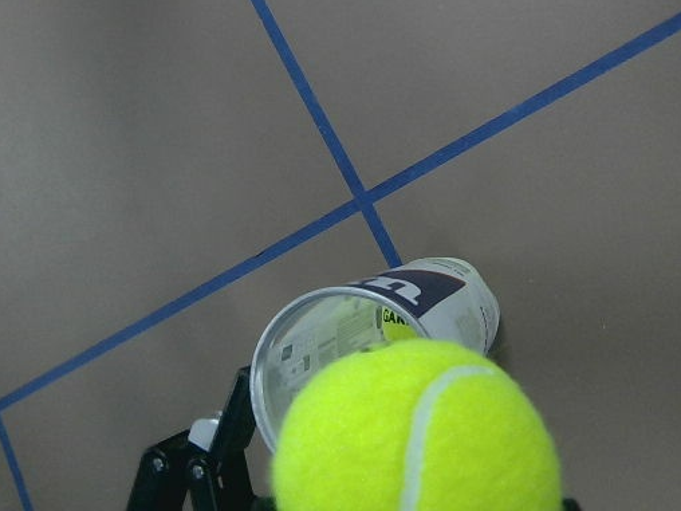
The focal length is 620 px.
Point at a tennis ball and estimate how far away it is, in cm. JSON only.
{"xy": [413, 424], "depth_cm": 12.9}
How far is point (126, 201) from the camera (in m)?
0.518
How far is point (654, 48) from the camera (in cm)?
39.0
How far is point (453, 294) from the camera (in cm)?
31.3
